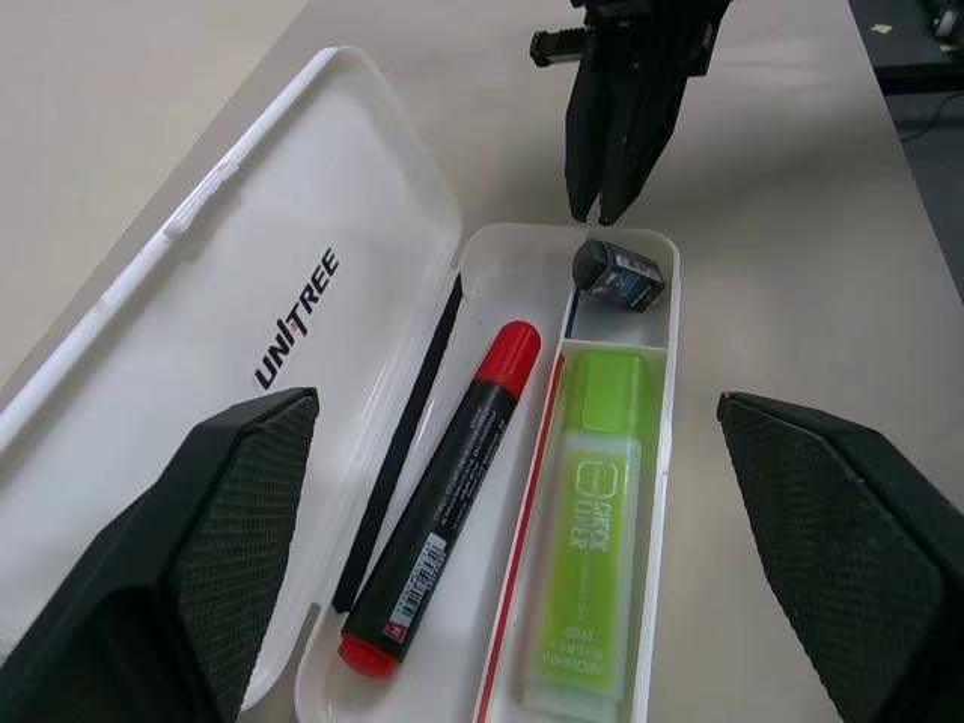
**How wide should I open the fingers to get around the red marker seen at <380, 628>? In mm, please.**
I'd estimate 20 mm.

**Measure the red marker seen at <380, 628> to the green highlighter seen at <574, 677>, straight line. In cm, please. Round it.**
My estimate is 6 cm.

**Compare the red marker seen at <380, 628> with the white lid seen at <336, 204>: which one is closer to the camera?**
The red marker, by the look of it.

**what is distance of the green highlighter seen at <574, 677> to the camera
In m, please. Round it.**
That's 0.17 m.

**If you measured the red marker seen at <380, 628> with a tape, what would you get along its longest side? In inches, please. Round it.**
5 in.

